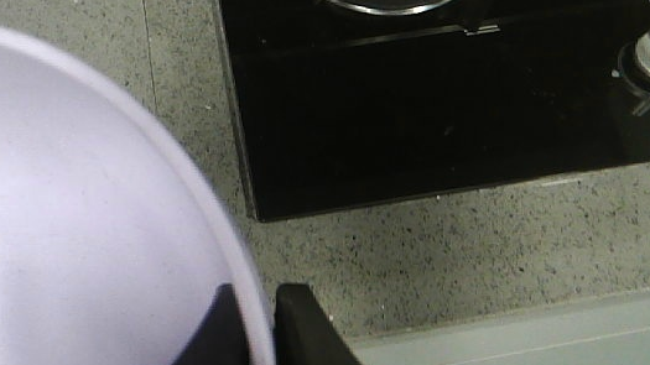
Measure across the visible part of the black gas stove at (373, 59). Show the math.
Actual size ≈ 30.0 cm
Edge pixels: (229, 59), (635, 59)
Apparent size = 635 - 229 = 406 px
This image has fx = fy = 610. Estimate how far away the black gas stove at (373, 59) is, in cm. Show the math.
Distance = focal length * actual size / apparent size = 610 * 30.0 / 406 = 45.1 cm
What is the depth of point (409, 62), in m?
0.459
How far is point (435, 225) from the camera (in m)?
0.406
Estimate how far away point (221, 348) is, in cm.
9.0
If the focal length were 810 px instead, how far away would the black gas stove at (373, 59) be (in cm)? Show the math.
Distance = focal length * actual size / apparent size = 810 * 30.0 / 406 = 59.9 cm
